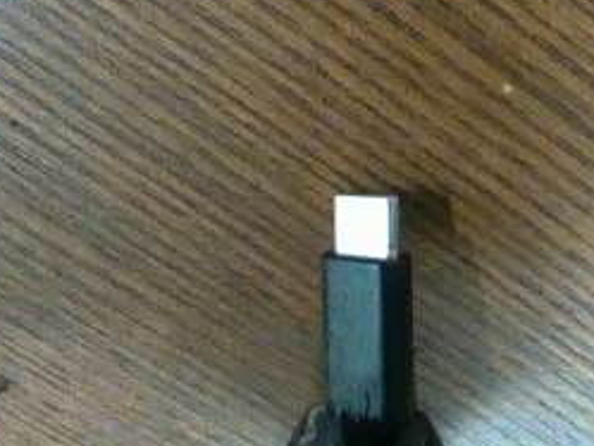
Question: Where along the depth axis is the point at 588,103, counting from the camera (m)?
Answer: Around 0.085 m

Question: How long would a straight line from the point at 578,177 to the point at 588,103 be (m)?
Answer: Around 0.009 m

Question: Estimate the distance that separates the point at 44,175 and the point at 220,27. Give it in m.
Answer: Around 0.028 m

